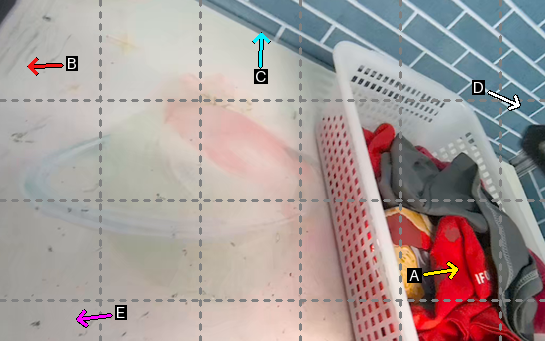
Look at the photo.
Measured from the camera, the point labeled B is 33.7 cm away.
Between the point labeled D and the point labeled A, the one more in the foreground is the point labeled A.
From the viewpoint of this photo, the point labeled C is 50.8 cm away.
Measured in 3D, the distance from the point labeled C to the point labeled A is 37.6 cm.
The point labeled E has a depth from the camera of 26.1 cm.
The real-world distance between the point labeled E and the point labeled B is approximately 20.0 cm.
